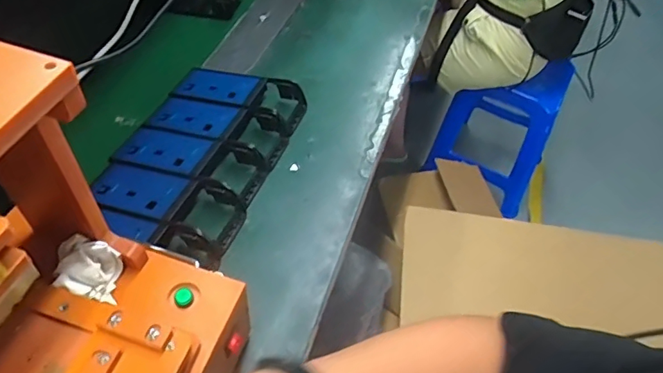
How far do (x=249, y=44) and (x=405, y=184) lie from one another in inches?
24.96

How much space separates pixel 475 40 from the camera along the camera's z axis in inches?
56.87

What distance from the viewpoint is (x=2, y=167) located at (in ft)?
1.523

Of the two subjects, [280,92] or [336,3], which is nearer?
[280,92]

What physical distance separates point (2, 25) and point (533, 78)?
4.937 feet

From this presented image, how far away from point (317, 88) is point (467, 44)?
2.461 feet

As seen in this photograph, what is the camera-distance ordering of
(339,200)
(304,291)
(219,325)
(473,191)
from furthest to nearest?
(473,191)
(339,200)
(304,291)
(219,325)

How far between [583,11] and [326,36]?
2.952 feet

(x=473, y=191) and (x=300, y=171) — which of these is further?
(x=473, y=191)

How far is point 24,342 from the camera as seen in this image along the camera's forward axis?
1.334 ft

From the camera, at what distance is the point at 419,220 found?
103.0cm

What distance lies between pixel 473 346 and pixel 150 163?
1.716 ft

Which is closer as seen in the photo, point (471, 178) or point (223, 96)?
point (223, 96)

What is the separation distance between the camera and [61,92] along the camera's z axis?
31.6cm

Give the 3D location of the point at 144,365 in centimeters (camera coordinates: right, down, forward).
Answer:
(-14.8, 14.2, 39.8)

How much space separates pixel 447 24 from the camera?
1496 millimetres

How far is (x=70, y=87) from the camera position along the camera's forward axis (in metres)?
0.321

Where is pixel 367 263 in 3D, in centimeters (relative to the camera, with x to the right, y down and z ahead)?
(7.7, 16.3, 105.6)

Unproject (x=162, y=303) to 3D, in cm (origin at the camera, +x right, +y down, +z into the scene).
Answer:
(-15.7, 10.9, 46.7)

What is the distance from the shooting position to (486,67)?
1.483m

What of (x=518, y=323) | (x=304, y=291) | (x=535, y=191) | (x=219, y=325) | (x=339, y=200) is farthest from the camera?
(x=535, y=191)

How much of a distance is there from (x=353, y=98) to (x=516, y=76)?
76.9 centimetres

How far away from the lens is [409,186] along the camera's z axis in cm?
141.7
